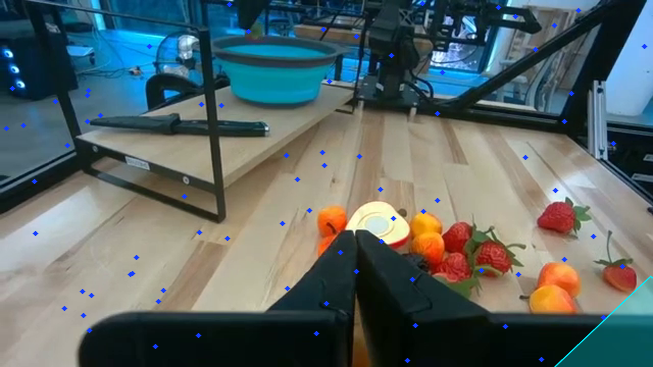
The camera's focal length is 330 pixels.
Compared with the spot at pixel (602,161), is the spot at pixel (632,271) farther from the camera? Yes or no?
No
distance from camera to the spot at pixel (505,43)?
~3.106m
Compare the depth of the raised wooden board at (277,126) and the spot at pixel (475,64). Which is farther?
The spot at pixel (475,64)
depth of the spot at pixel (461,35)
~2.020m
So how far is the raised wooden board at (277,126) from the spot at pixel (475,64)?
~3.400m
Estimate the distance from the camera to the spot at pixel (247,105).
~0.505m
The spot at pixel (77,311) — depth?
~0.242m
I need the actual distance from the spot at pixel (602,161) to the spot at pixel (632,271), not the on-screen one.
~0.340m
